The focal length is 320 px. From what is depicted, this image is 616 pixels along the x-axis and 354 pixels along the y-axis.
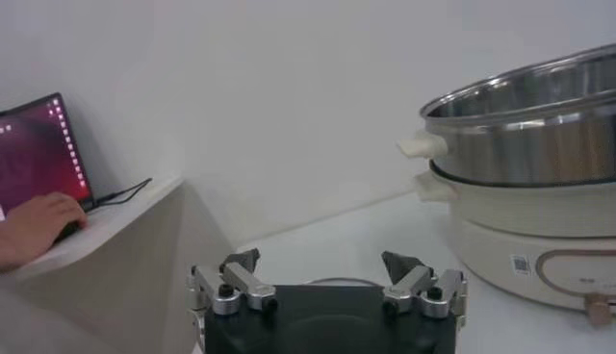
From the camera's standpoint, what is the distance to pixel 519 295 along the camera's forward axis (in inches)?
14.41

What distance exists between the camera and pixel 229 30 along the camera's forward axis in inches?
25.09

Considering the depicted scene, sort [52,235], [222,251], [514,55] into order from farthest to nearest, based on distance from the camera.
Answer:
1. [222,251]
2. [514,55]
3. [52,235]

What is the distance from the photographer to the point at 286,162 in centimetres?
71.0

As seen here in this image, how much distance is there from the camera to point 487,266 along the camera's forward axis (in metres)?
0.375

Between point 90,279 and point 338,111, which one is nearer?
point 338,111

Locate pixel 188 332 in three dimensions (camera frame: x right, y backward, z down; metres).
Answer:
(-0.325, -0.843, 0.413)

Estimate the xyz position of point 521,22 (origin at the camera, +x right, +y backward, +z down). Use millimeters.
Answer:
(418, -619, -307)

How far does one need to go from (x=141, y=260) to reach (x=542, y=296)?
80.5cm

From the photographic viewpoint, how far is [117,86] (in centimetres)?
67.0

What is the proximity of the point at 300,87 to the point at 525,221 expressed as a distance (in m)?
0.485

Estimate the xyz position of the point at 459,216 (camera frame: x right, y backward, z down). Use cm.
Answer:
(18.5, -38.8, 4.8)

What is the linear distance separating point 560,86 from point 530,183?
10.23 inches

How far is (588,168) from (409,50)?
1.506ft

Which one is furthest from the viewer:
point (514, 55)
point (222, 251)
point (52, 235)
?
point (222, 251)

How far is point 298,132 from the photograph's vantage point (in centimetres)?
69.1

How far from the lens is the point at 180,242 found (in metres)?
0.768

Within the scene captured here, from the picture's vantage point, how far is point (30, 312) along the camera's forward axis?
0.820 m

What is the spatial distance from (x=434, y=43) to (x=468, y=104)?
0.232m

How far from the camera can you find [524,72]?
463 mm

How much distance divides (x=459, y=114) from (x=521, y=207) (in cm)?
20.0

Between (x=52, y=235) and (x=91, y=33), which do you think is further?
(x=91, y=33)
